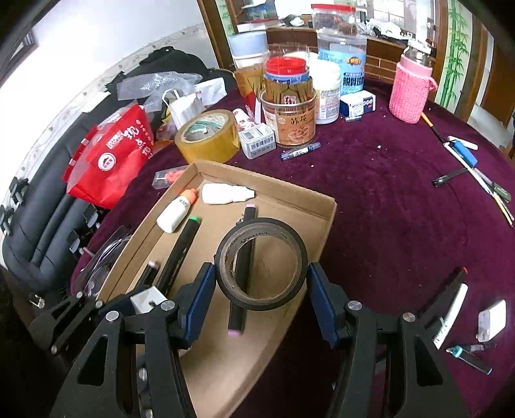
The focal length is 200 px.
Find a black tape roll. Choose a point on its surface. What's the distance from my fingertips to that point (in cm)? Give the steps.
Where the fingertips would meet: at (260, 271), depth: about 12.9 cm
Black tape roll: at (258, 227), depth: about 12.6 cm
Ahead = object depth - fingertip depth = 12.6 - 12.9 = -0.3 cm
Right of the fingertips: about -0.1 cm
Down from the fingertips: about -3.0 cm
Total distance = sqrt(ahead^2 + right^2 + down^2) = sqrt((-0.3)^2 + (-0.1)^2 + (-3.0)^2) = 3.0 cm
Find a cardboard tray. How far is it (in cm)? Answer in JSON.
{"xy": [222, 366], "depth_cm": 15.6}
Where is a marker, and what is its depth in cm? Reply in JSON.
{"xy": [290, 154], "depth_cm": 28.2}
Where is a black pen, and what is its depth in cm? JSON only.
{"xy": [244, 257], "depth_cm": 20.1}
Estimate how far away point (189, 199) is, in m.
0.259
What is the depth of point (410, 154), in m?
0.256
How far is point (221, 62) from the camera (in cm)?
120.2
